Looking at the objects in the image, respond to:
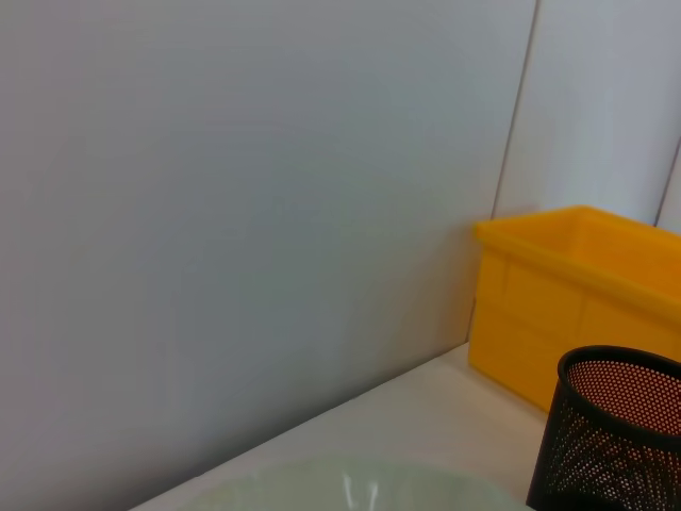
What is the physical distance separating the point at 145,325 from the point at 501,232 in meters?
0.258

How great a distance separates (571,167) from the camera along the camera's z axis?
589mm

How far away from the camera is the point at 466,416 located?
45.6cm

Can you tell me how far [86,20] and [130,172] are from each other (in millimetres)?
65

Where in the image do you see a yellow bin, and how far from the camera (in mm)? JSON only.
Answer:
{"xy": [575, 289], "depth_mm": 420}

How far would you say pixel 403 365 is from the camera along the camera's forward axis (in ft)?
1.659

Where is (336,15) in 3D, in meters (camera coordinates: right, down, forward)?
(0.002, -0.128, 0.343)

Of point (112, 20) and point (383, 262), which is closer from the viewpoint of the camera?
point (112, 20)

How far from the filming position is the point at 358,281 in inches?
16.93

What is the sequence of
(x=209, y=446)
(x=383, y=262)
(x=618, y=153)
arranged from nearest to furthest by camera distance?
(x=209, y=446)
(x=383, y=262)
(x=618, y=153)

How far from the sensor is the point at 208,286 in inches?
13.52

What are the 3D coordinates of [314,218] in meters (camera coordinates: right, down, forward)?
(-0.011, -0.023, 0.381)

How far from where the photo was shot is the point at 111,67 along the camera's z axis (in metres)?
0.271

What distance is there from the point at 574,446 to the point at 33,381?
0.248m

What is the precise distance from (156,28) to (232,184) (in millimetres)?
84

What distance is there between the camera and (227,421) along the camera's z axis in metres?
0.389

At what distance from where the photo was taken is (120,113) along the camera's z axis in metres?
0.280

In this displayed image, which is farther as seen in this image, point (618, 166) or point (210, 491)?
point (618, 166)

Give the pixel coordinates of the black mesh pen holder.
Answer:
(617, 427)
